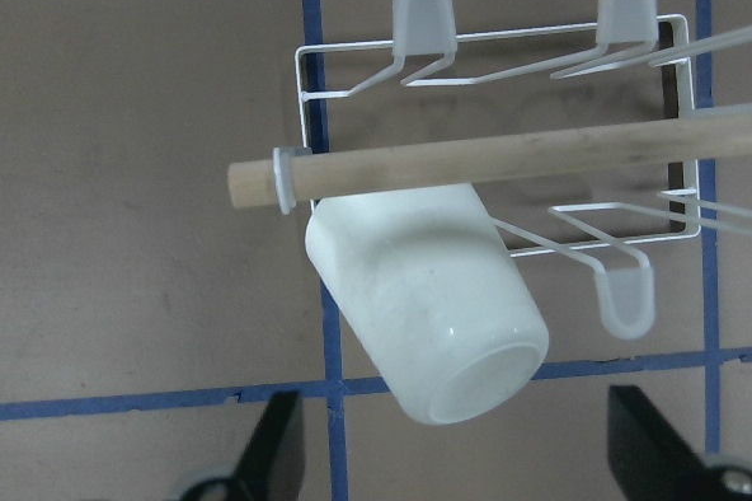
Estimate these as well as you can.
Is the separation between the wooden dowel at pixel (574,150) and the tool tip below 5 cm? (yes/no)
=> no
